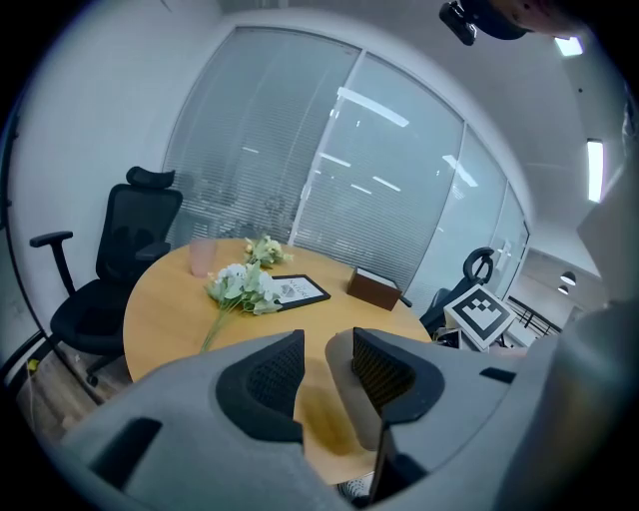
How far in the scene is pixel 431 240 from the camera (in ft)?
3.638

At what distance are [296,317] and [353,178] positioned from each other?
0.892 metres

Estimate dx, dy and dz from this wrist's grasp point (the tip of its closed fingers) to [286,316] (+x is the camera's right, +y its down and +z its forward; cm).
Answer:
(-10.4, 10.2, 24.4)

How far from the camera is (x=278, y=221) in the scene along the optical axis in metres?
0.942

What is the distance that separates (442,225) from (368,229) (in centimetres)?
70.5

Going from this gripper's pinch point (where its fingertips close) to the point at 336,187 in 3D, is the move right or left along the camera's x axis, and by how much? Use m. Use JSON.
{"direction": "right", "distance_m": 0.070}

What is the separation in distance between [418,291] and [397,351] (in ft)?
4.892

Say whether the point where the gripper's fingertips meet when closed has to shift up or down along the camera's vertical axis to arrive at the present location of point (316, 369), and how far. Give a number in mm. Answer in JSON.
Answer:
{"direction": "down", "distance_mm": 162}

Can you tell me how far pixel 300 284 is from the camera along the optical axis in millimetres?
513

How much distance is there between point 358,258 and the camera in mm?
1079

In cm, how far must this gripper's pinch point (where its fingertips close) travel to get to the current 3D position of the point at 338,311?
36.6

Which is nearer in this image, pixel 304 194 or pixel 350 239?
pixel 304 194

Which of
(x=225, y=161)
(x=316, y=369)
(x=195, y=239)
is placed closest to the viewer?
(x=316, y=369)

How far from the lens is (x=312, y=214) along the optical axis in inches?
37.28

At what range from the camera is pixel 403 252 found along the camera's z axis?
3.638 feet

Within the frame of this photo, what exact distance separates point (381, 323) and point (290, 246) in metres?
0.708

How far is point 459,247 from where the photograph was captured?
3.870 ft

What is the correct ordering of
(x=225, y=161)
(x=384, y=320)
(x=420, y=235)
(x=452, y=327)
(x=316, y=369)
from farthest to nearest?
(x=420, y=235), (x=225, y=161), (x=384, y=320), (x=316, y=369), (x=452, y=327)

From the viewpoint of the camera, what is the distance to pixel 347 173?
89.3 centimetres

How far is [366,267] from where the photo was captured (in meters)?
1.109

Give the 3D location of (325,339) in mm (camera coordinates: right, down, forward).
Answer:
(3, 200, 325)

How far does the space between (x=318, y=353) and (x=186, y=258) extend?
0.495 m

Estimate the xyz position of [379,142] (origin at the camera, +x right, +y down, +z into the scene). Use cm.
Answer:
(37.2, -75.9, 84.5)

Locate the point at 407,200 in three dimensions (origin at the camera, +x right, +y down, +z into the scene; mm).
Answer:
(608, -399, 987)

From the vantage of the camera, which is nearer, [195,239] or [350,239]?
[195,239]

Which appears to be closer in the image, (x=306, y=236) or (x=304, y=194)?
(x=304, y=194)

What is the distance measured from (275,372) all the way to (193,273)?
440mm
